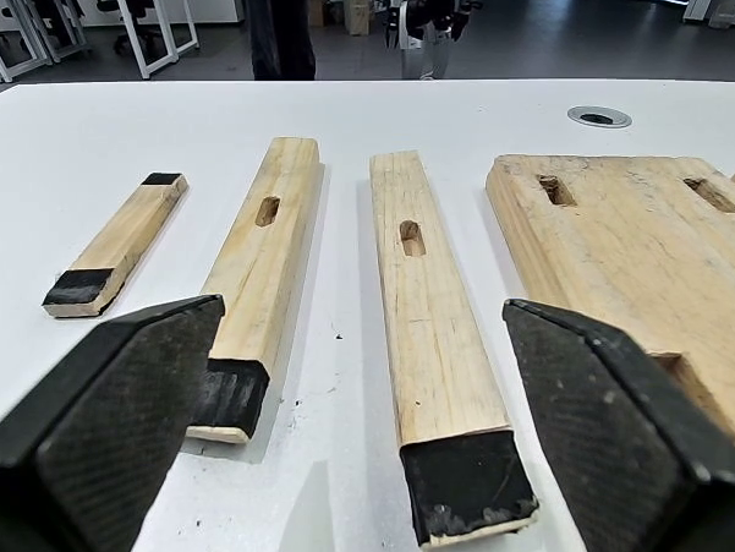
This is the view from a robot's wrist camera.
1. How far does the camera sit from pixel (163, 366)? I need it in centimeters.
Looks like 7.2 centimeters.
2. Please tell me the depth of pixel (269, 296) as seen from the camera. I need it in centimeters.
Depth: 15.7 centimeters.
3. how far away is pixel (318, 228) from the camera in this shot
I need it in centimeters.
Around 23.6 centimeters.
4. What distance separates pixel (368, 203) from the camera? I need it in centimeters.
Somewhere near 25.9 centimeters.
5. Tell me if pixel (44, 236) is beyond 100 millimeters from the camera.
yes
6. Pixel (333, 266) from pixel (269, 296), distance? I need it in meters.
approx 0.056 meters
